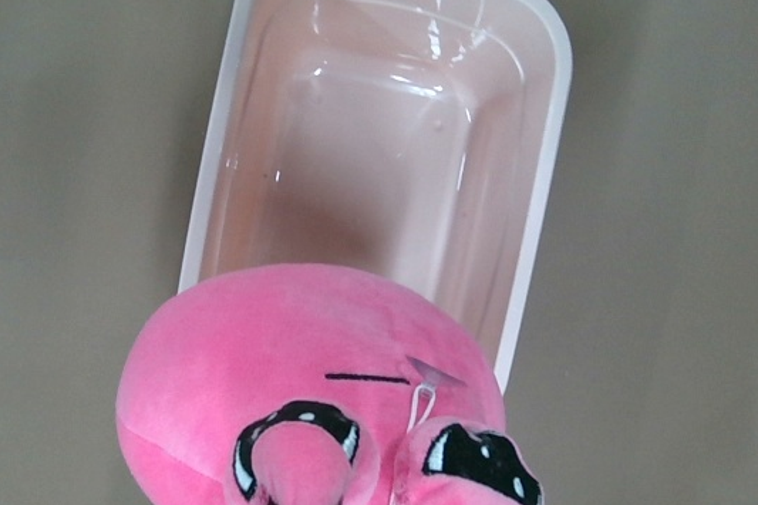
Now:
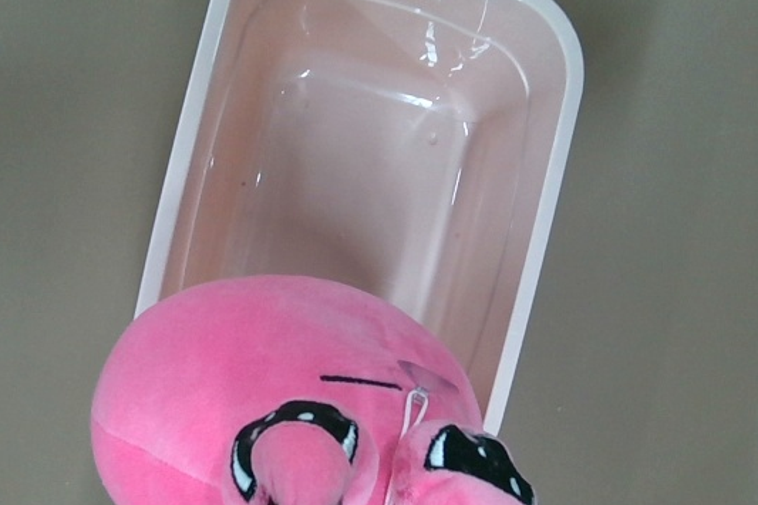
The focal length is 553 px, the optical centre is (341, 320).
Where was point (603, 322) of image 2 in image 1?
[605, 290]
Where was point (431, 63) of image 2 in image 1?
[435, 56]
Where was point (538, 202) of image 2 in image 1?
[534, 179]
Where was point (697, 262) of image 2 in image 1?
[693, 230]
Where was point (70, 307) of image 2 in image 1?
[113, 296]
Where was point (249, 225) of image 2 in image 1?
[272, 213]
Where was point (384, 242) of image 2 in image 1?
[397, 224]
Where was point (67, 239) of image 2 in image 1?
[108, 234]
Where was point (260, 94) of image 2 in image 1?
[278, 93]
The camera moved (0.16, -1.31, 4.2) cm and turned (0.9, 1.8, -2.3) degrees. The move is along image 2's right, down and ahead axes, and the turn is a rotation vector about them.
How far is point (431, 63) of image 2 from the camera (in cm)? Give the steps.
Same point in image 1: (435, 56)
Lens distortion: small
Corrected for the turn = (435, 56) rotated by (-0.9, -1.8, 2.3) degrees = (427, 71)
Parallax in y = 71 - 63 = 8 px, too small to triangulate
Estimated depth ~ 44.3 cm
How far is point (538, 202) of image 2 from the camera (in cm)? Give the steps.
Same point in image 1: (534, 179)
Lens distortion: small
Corrected for the turn = (534, 179) rotated by (-0.9, -1.8, 2.3) degrees = (519, 197)
Parallax in x = 519 - 538 = -19 px
Pixels from centre = 519 - 341 = 178 px
Depth = (focal length * move right - pixels from centre * move ahead) / parallax = (553 * 0.16 - 178 * 4.2) / (-19) = (88.48 - 747.6) / (-19) = -659.12 / (-19) = 34.7 cm
